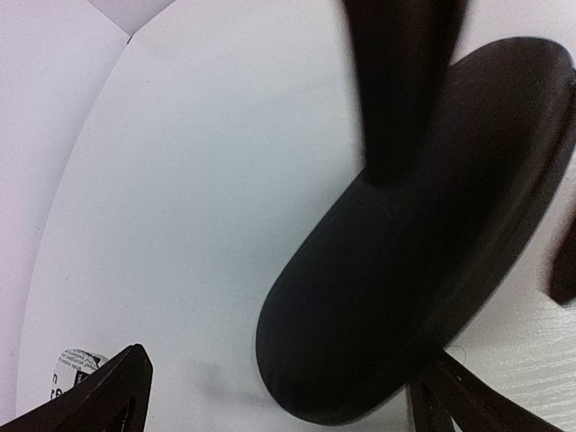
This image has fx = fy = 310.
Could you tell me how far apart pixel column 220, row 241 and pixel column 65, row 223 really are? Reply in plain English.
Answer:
As the crow flies, pixel column 220, row 241 to pixel column 65, row 223 is 31.7 cm.
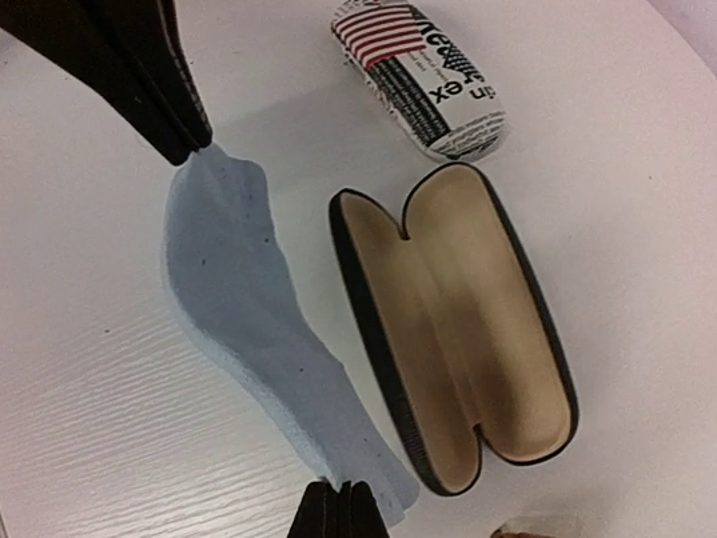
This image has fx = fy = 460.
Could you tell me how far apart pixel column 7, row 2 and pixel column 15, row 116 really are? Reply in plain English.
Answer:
As the crow flies, pixel column 7, row 2 to pixel column 15, row 116 is 32.0 cm.
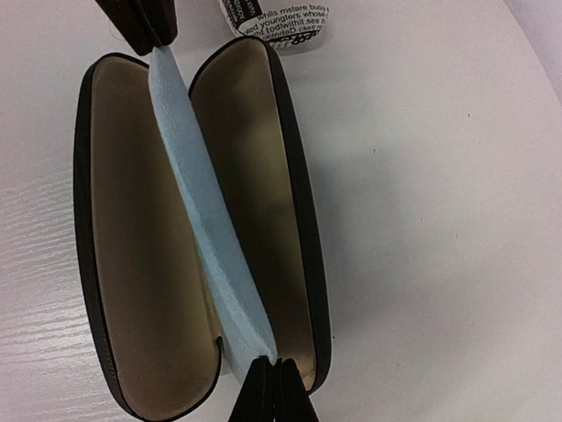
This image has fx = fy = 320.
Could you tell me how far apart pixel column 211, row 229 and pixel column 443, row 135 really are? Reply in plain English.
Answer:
As the crow flies, pixel column 211, row 229 to pixel column 443, row 135 is 17.8 cm.
